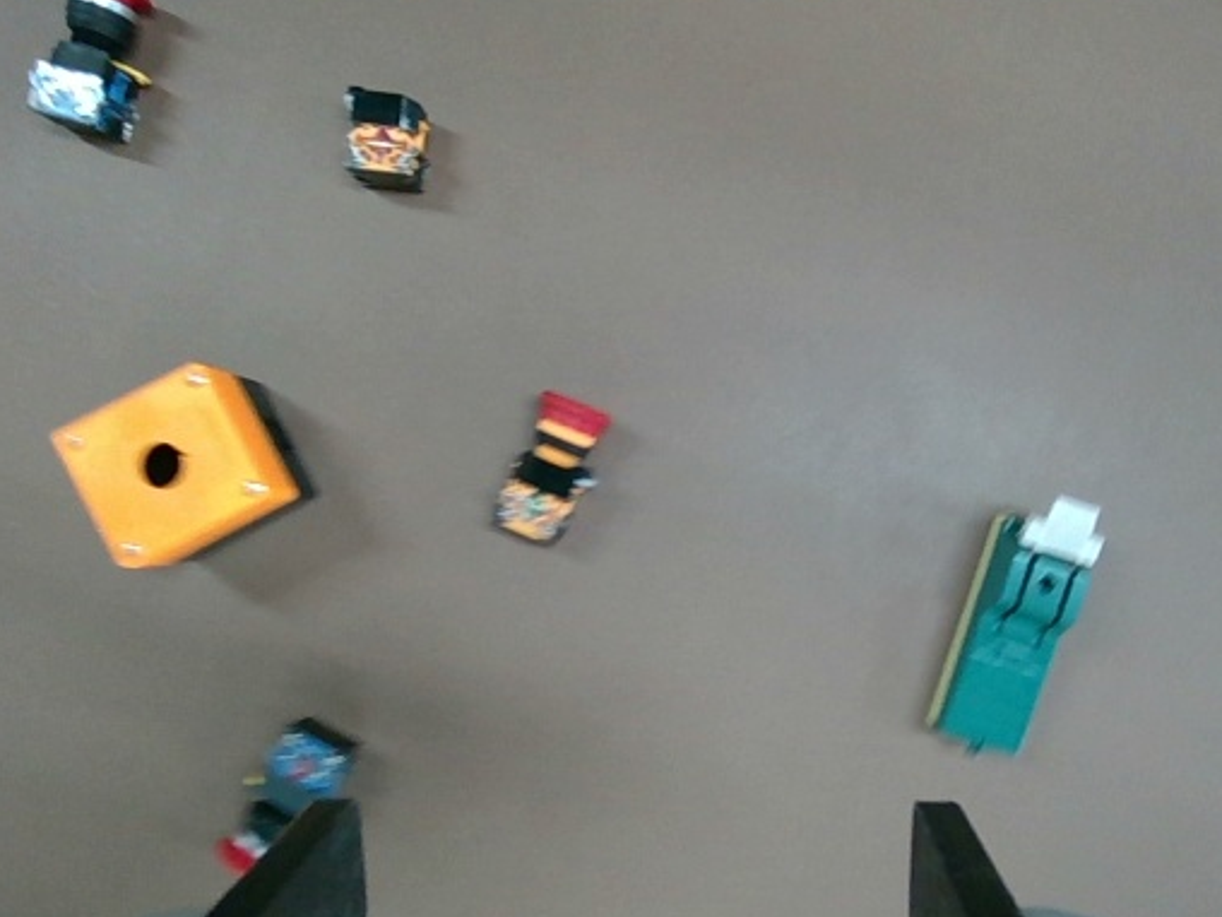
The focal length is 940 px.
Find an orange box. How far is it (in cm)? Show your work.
Pixel: (186, 460)
Edge pixels: (144, 388), (221, 541)
Span in the image = sqrt((221 - 144)^2 + (541 - 388)^2) = 171 px
Physical span: about 7.9 cm
Distance from the camera = focal length * physical span / span in the image = 940 * 7.9 / 171 = 43.4 cm
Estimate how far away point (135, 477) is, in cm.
43.5
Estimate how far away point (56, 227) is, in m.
0.494
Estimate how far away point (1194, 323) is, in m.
0.513
